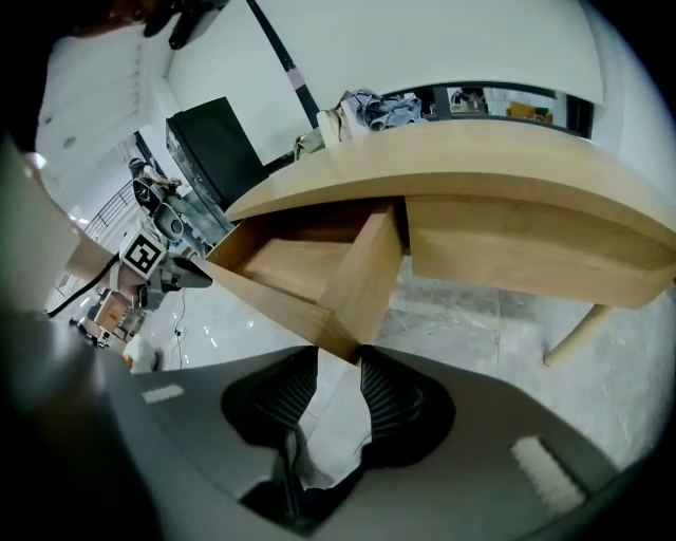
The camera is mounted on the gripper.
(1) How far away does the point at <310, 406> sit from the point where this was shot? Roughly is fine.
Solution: 370 millimetres
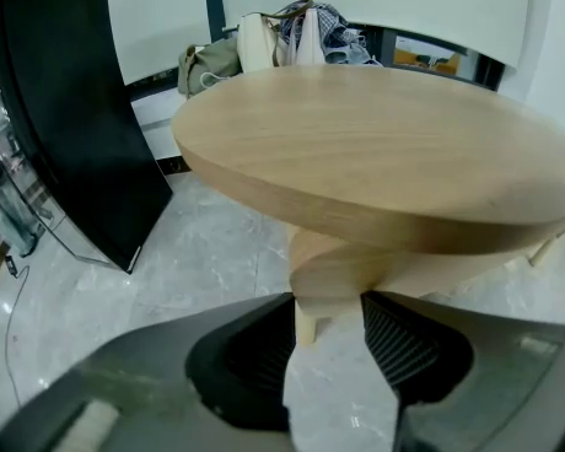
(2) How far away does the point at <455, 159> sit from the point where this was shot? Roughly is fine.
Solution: 47 millimetres
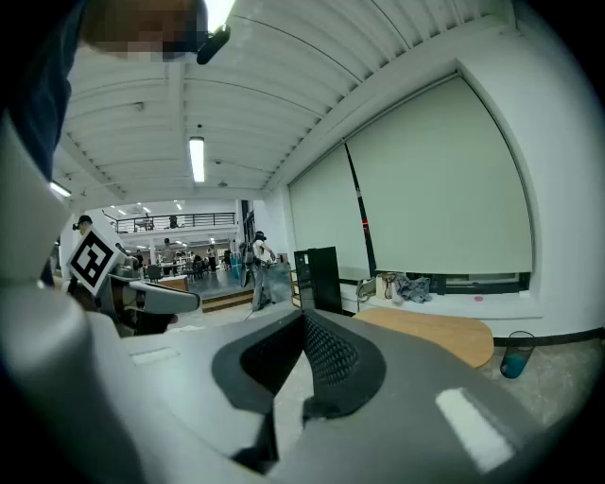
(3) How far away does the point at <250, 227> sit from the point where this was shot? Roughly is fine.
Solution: 4653 millimetres
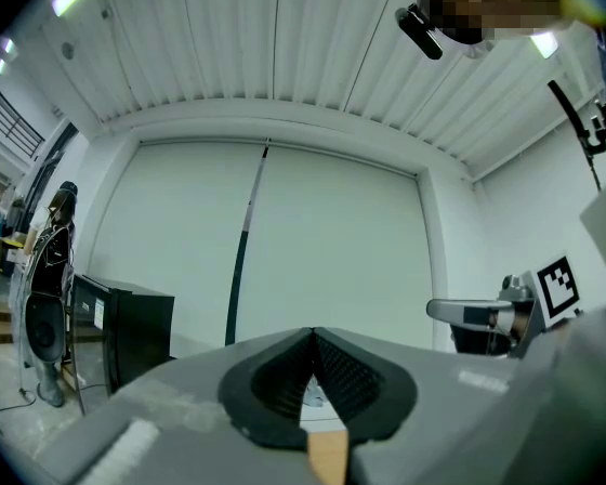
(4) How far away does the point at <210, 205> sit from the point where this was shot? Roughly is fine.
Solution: 1260 millimetres
